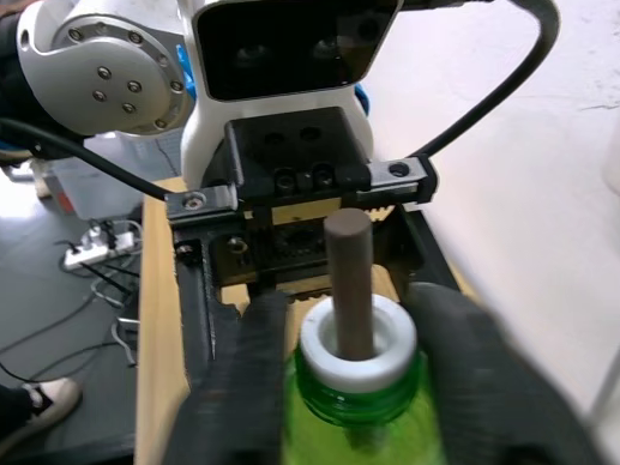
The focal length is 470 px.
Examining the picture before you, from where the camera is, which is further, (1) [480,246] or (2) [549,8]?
(1) [480,246]

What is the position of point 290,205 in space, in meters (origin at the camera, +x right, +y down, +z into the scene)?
(-0.005, -0.007, 0.129)

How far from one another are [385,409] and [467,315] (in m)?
0.022

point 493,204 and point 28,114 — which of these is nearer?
point 28,114

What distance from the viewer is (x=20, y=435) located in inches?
40.11

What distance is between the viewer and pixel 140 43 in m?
0.194

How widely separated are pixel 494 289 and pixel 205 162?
1.077 ft

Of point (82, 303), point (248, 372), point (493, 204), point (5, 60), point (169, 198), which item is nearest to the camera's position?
point (248, 372)

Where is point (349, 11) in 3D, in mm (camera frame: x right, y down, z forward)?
(9, -50, 107)

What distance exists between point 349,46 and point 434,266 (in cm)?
6.2

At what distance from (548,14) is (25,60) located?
0.202 m

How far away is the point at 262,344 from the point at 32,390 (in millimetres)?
1231

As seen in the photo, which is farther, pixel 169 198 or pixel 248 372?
pixel 169 198

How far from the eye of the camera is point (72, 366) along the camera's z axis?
1177mm

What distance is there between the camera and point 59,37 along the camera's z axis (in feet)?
0.641

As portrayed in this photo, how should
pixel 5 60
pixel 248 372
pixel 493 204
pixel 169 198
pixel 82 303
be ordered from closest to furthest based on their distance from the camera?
pixel 248 372 → pixel 169 198 → pixel 5 60 → pixel 493 204 → pixel 82 303

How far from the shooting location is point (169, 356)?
1.229ft

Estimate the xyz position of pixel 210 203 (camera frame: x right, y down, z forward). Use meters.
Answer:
(-0.027, -0.008, 0.130)

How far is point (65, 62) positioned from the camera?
0.650 feet

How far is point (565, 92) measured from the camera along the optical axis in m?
0.281

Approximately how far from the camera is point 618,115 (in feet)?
0.802

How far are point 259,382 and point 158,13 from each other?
0.585 ft

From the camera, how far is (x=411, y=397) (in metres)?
0.085
